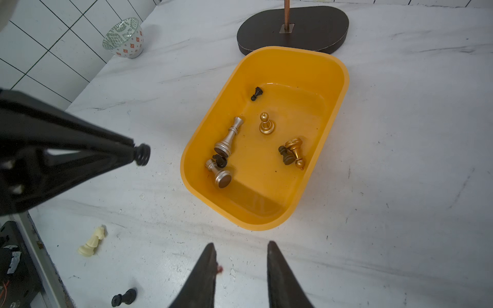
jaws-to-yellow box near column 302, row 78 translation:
right by 10.0 centimetres; up by 6.4 centimetres; forward by 24.4 centimetres
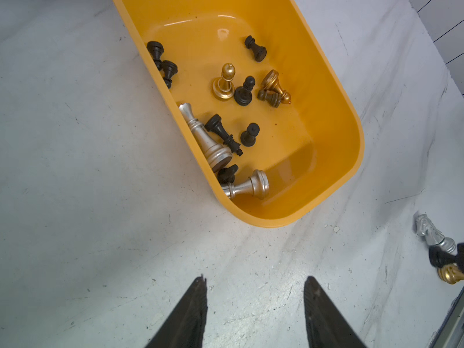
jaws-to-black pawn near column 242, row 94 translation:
left by 0.7 centimetres; up by 6.4 centimetres; forward by 16.5 centimetres
